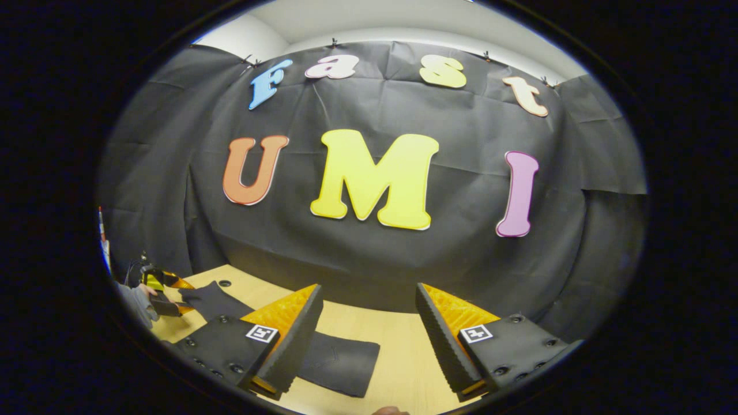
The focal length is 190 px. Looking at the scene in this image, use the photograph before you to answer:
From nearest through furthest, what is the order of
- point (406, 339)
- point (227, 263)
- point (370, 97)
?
1. point (406, 339)
2. point (370, 97)
3. point (227, 263)

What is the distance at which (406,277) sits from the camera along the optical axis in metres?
0.530

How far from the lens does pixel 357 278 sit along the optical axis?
556 millimetres

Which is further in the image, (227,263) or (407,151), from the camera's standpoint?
(227,263)

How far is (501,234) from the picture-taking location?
1.503 ft

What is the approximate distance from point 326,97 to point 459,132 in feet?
1.643

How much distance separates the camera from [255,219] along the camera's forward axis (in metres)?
0.590

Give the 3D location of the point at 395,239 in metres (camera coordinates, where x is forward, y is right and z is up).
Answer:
(0.518, 0.072, -0.088)

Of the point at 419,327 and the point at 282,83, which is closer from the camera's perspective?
the point at 419,327

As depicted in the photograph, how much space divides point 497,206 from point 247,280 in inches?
38.09

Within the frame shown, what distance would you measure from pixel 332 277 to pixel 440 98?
80.3 centimetres

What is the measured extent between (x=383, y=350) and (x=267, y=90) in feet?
4.118

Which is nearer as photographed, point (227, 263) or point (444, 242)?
point (444, 242)

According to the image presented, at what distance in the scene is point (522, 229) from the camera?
1.440ft

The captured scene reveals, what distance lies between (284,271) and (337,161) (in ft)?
1.565

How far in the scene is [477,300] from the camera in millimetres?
509

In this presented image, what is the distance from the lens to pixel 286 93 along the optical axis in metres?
0.591

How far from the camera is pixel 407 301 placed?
55.8 centimetres

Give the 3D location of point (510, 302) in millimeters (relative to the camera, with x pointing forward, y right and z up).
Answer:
(485, 558, -408)

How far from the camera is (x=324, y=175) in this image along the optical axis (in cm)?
54.6

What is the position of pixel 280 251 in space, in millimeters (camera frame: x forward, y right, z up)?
(576, -310, -153)

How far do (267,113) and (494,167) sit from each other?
90.1 centimetres

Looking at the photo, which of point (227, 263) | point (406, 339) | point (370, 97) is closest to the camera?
point (406, 339)
